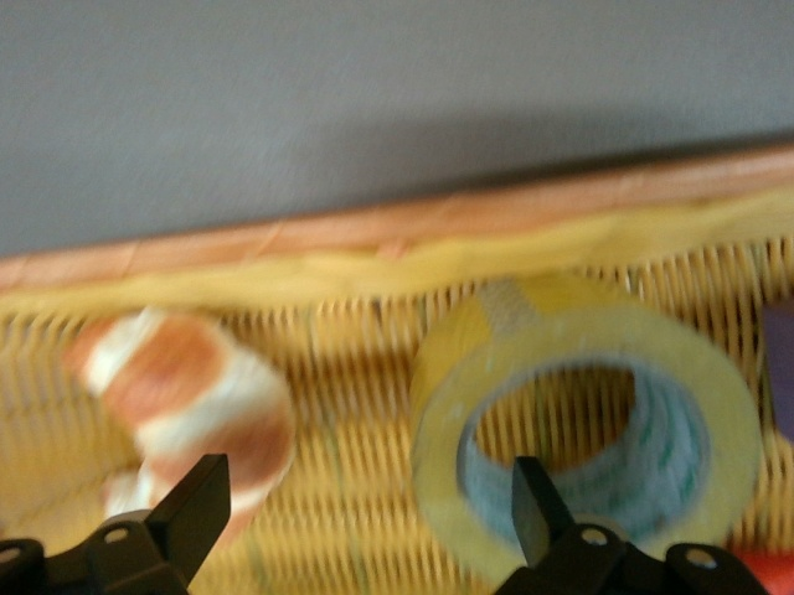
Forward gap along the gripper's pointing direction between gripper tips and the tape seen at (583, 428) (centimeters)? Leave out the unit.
4.6
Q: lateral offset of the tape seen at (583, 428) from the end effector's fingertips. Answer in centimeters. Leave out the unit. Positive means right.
9.0
